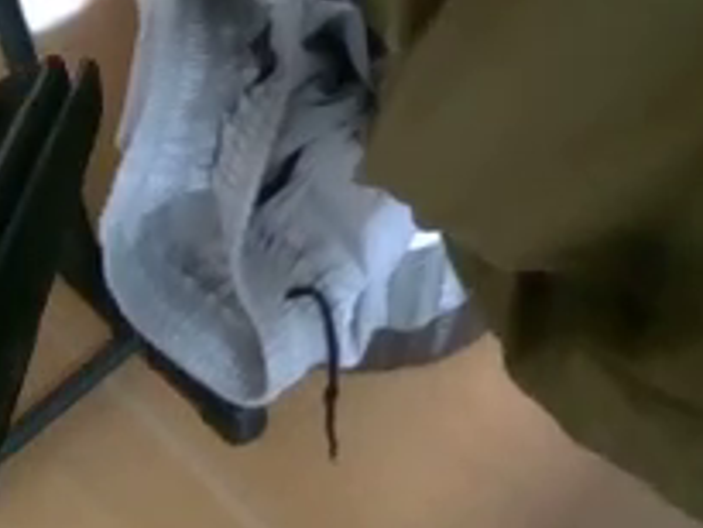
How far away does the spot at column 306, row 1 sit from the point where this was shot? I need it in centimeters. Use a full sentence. The spot at column 306, row 1 sits 45 centimeters from the camera.
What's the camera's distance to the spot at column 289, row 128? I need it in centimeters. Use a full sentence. Along the camera's viewing axis, the spot at column 289, row 128 is 47 centimeters out.
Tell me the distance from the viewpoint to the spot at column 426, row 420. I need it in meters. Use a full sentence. Relative to the camera, the spot at column 426, row 420 sits at a depth of 0.89 meters.
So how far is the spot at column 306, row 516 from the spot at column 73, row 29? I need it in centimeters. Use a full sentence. In the real scene, the spot at column 306, row 516 and the spot at column 73, row 29 are separated by 53 centimeters, point to point.
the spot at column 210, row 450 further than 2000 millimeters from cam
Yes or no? no
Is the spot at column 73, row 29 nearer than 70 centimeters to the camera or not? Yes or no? no
